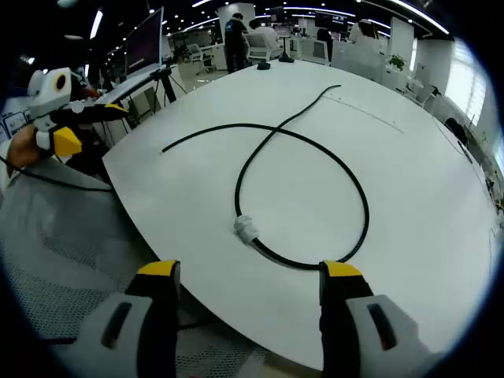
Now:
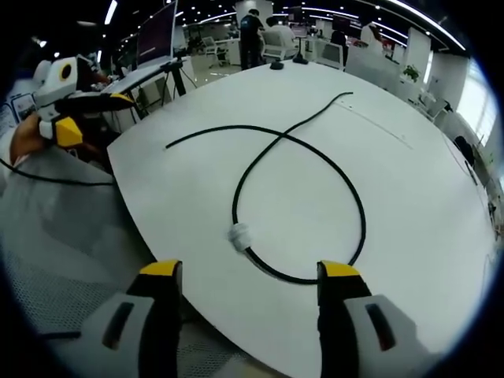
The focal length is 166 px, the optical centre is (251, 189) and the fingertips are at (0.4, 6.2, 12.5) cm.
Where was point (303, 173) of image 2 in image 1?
[301, 164]
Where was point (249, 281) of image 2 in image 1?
[259, 273]
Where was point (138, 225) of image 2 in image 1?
[139, 229]
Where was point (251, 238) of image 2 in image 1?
[257, 228]
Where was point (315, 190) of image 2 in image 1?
[315, 179]
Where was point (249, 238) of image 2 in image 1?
[254, 229]
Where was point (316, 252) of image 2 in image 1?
[323, 239]
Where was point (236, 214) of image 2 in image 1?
[239, 207]
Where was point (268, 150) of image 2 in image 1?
[263, 144]
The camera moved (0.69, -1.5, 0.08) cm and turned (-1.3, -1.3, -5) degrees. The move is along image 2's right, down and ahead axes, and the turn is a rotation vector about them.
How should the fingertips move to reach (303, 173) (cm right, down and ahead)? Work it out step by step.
Same point in image 1: (301, 164)
Lens distortion: small
Without the rotation = (301, 164) rotated by (1.3, 1.3, 5) degrees = (307, 165)
Shift in y = 165 - 173 = -8 px, too small to triangulate
Depth ≈ 25.6 cm
Right of the camera ≈ 8.3 cm
Down from the camera ≈ -2.6 cm
Offset = (right, down, depth) - fingertips = (8.3, -2.6, 25.6) - (0.4, 6.2, 12.5) = (7.9, -8.8, 13.1) cm
Between the fingers? no
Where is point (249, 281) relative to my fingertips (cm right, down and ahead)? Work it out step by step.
Same point in image 1: (259, 273)
Lens distortion: too large to triangulate
Depth ≈ 17.1 cm
Right of the camera ≈ -0.3 cm
Down from the camera ≈ 10.6 cm
Offset = (right, down, depth) - fingertips = (-0.3, 10.6, 17.1) - (0.4, 6.2, 12.5) = (-0.7, 4.4, 4.6) cm
Between the fingers? no
